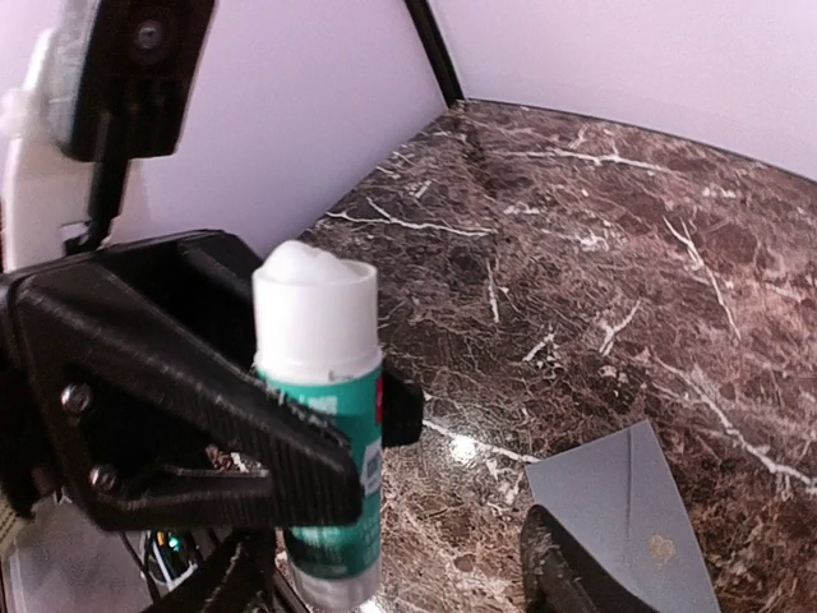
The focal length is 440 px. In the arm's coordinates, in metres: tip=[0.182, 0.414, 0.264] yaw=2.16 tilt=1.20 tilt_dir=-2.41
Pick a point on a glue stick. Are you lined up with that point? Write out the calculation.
Glue stick: pixel (319, 356)
Spot straight below the gripper: (398, 529)
Error right in the image ≈ 0.006 m (measured parallel to the ground, though from here the point appears left of the landing spot)
Error up in the image ≈ 0.016 m
Image right, in the arm's axes = (cos(yaw), sin(yaw)) = (cos(2.16), sin(2.16)) = (-0.556, 0.831)
Image up, in the arm's axes = (-sin(yaw), cos(yaw)) = (-0.831, -0.556)
Move = error right × image right + error up × image up = 0.006 × (-0.556, 0.831) + 0.016 × (-0.831, -0.556) = (-0.017, -0.004) m
New position = tip + move = (0.182, 0.414) + (-0.017, -0.004) = (0.165, 0.410) m
Distance to move = √((-0.017)² + (-0.004)²) = 0.017 m
Lined up (within 0.02 m)? 0.017 < 0.02, so yes
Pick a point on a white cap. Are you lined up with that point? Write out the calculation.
White cap: pixel (313, 299)
Spot straight below the gripper: (398, 529)
Error right in the image ≈ 0.009 m (measured parallel to the ground, though from here the point appears left of the landing spot)
Error up in the image ≈ 0.022 m
Image right, in the arm's axes = (cos(yaw), sin(yaw)) = (cos(2.16), sin(2.16)) = (-0.556, 0.831)
Image up, in the arm's axes = (-sin(yaw), cos(yaw)) = (-0.831, -0.556)
Move = error right × image right + error up × image up = 0.009 × (-0.556, 0.831) + 0.022 × (-0.831, -0.556) = (-0.023, -0.005) m
New position = tip + move = (0.182, 0.414) + (-0.023, -0.005) = (0.159, 0.409) m
Distance to move = √((-0.023)² + (-0.005)²) = 0.024 m
Lined up (within 0.02 m)? 0.024 ≥ 0.02, so no
